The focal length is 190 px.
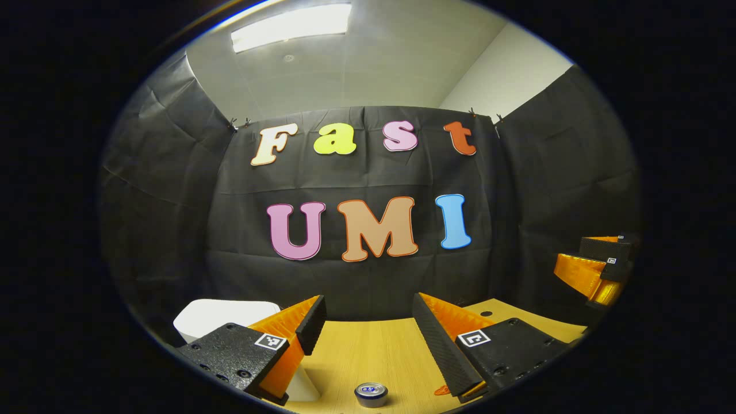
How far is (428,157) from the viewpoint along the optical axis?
897 mm

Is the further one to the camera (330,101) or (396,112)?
(330,101)

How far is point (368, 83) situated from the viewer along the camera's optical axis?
174.2cm

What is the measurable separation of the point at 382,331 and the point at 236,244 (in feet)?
2.93

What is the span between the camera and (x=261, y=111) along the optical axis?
2.04m

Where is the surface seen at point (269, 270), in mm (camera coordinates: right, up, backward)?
(-508, -362, -793)

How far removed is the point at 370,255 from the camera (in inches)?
32.21

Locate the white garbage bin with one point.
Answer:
[221, 316]

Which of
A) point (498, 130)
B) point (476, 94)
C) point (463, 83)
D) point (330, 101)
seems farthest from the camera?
point (330, 101)

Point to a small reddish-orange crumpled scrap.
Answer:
[441, 391]

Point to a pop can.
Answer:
(371, 394)

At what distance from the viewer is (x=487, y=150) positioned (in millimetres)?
832

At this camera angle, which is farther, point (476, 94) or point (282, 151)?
point (476, 94)

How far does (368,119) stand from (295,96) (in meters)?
1.73

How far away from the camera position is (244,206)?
87.1 centimetres

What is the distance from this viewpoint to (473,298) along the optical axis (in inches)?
26.78

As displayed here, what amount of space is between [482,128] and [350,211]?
100.2 centimetres

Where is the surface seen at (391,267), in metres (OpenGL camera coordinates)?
(0.109, -0.307, -0.799)

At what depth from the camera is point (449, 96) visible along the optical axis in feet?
5.43

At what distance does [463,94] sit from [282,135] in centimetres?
181.8

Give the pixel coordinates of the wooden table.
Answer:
[368,351]
